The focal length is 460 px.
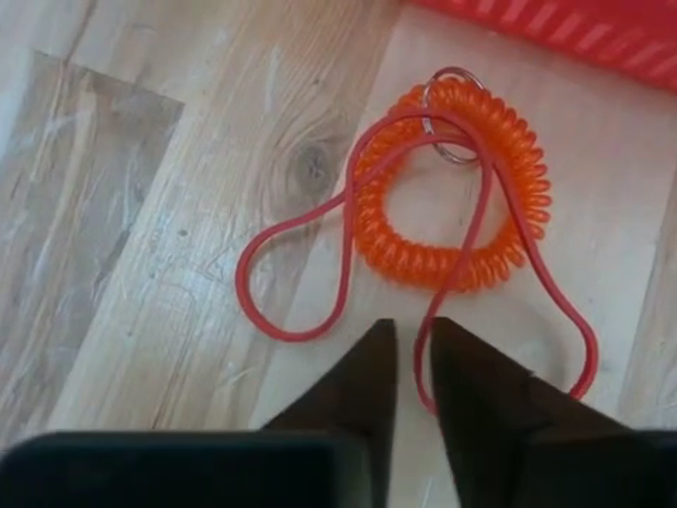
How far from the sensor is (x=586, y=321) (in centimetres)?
11.4

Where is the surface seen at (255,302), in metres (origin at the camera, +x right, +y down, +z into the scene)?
(-0.020, 0.012, 0.114)

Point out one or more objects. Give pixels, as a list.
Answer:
- orange coil band (457, 184)

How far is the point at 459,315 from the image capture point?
114mm

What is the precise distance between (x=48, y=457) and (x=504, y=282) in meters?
0.102

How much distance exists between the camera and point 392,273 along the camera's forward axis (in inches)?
4.45

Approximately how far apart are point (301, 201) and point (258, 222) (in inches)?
0.47

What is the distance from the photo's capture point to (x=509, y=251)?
11.2 cm

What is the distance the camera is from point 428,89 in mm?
117

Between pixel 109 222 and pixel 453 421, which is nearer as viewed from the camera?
pixel 453 421

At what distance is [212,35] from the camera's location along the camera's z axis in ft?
0.409

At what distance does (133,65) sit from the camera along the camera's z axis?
4.85 inches

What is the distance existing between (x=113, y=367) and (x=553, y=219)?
0.117 m

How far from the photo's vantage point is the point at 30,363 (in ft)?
0.367

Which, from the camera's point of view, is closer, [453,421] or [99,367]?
[453,421]

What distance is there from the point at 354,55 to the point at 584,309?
0.092 meters

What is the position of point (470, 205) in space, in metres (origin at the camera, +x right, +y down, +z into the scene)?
(0.035, -0.013, 0.117)
